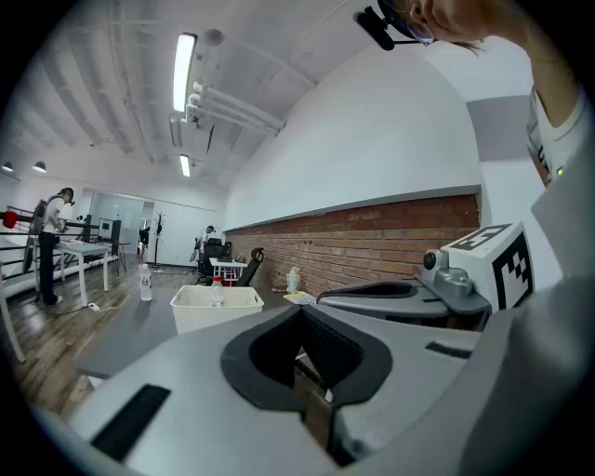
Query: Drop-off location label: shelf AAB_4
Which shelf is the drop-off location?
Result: The drop-off location is shelf AAB_4.
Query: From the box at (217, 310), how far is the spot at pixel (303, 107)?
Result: 210.4 cm
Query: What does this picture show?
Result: A fisheye view from a gripper shows a white bin and bottles on a grey table in a large room with a brick and white wall, with a person working at a table on the left and another person close by at the upper right.
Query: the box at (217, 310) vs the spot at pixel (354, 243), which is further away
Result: the spot at pixel (354, 243)
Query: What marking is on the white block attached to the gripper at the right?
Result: It has a black and white square marker pattern on it.
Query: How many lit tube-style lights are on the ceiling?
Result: Two
